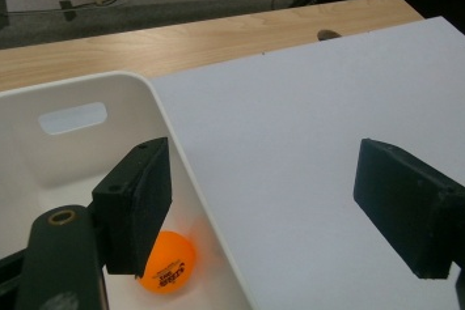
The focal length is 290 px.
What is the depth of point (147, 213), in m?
0.08
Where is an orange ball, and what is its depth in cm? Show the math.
Location: (168, 263)
Edge pixels: (156, 294), (184, 235)
Apparent size = √((184 - 156)² + (294 - 235)²) = 65 px
Real size ≈ 4.3 cm
Distance from the camera = focal length · real size / apparent size = 290 · 4.3 / 65 = 19.2 cm
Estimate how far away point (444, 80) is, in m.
0.41
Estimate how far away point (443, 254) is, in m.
0.07
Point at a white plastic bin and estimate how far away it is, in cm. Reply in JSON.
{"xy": [3, 119], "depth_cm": 16.3}
